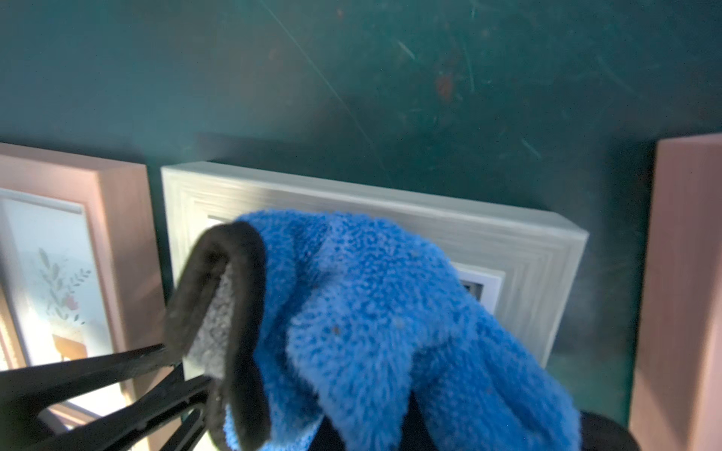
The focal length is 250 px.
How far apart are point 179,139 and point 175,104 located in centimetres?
1.5

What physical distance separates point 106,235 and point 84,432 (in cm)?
7.7

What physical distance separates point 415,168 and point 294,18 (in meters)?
0.070

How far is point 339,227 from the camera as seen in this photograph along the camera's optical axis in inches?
2.95

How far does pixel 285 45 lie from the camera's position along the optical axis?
9.8cm

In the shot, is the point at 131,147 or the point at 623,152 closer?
the point at 623,152

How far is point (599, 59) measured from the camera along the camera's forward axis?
79mm

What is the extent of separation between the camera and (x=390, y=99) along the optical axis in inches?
3.76

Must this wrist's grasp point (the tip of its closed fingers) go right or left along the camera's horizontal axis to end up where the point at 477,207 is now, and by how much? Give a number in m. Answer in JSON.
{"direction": "right", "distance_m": 0.041}

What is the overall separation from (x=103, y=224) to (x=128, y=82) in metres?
0.064

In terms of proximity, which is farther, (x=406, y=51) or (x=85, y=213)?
(x=85, y=213)

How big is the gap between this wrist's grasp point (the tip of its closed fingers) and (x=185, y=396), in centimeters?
7.8

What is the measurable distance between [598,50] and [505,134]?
0.033m

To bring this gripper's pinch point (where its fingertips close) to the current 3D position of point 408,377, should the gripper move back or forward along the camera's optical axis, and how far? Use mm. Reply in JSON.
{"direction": "back", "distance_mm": 35}

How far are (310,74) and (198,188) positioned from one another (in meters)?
0.061

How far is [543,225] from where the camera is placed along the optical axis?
0.261ft

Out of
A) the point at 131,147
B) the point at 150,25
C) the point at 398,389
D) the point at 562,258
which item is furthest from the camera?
the point at 131,147

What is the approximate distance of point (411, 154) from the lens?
99 mm

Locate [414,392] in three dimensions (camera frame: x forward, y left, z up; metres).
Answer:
(0.066, -0.014, -0.042)

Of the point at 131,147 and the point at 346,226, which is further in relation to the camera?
the point at 131,147

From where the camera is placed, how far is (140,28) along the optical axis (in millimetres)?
110

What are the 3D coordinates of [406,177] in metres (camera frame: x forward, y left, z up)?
(0.102, -0.019, 0.015)

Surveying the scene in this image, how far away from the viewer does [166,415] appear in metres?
0.105

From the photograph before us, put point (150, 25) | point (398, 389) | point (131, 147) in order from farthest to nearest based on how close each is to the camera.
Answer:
point (131, 147), point (150, 25), point (398, 389)

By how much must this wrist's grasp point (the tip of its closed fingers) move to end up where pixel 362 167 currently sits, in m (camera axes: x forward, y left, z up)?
(0.009, -0.001, 0.070)

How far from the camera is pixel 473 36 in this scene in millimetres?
85

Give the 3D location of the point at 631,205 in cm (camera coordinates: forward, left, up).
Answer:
(8.8, -9.5, 0.4)
